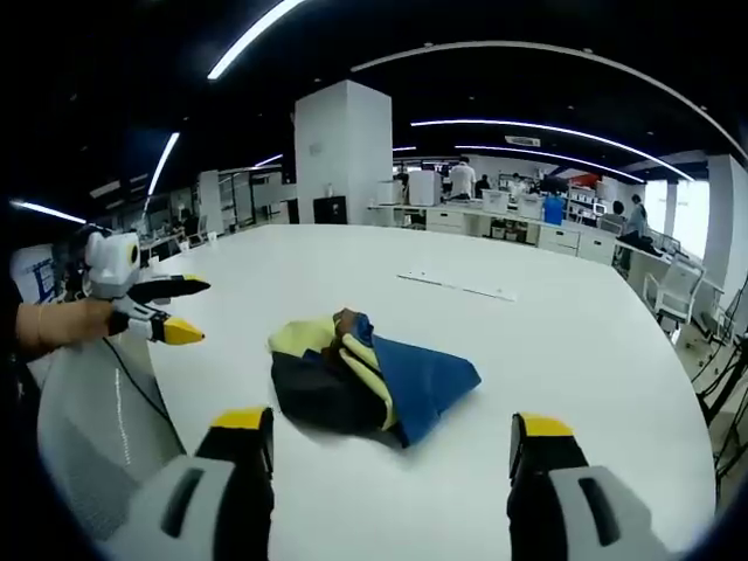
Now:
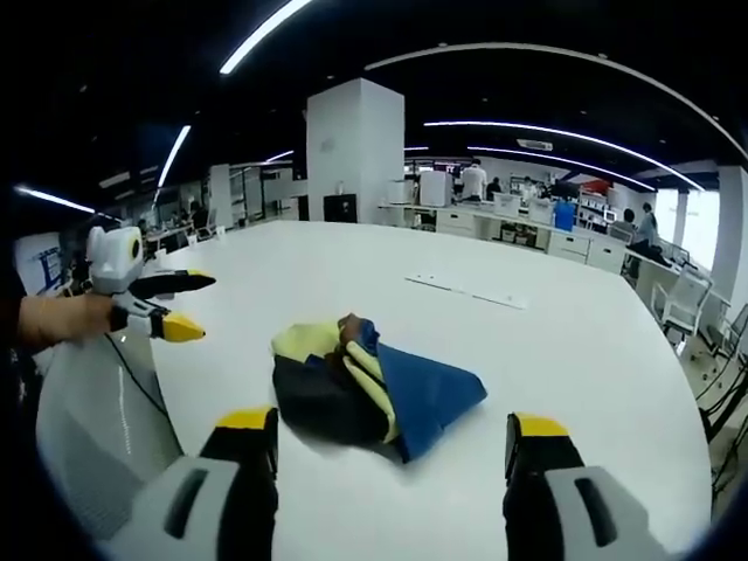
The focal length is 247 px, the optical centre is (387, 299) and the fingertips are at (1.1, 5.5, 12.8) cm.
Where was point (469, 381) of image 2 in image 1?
[462, 368]
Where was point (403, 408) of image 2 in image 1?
[400, 396]
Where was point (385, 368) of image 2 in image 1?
[380, 358]
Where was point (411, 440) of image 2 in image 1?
[410, 425]
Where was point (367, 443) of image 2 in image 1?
[366, 431]
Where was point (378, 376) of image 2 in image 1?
[374, 366]
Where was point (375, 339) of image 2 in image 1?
[369, 331]
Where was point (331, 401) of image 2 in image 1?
[328, 393]
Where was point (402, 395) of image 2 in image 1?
[399, 383]
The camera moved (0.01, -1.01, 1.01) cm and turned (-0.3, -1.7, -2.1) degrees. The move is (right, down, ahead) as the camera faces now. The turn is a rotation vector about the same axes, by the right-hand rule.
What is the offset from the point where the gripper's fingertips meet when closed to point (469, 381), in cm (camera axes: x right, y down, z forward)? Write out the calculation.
Same point in image 1: (462, 368)
Lens distortion: too large to triangulate
Estimated depth ≈ 23.6 cm
Right of the camera ≈ 8.4 cm
Down from the camera ≈ 8.5 cm
Offset = (right, down, depth) - fingertips = (8.4, 8.5, 23.6) - (1.1, 5.5, 12.8) = (7.3, 3.0, 10.8) cm
Between the fingers? no
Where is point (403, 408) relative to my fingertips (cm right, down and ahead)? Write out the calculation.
Same point in image 1: (400, 396)
Lens distortion: too large to triangulate
Estimated depth ≈ 20.4 cm
Right of the camera ≈ 1.4 cm
Down from the camera ≈ 9.7 cm
Offset = (right, down, depth) - fingertips = (1.4, 9.7, 20.4) - (1.1, 5.5, 12.8) = (0.3, 4.2, 7.6) cm
Between the fingers? no
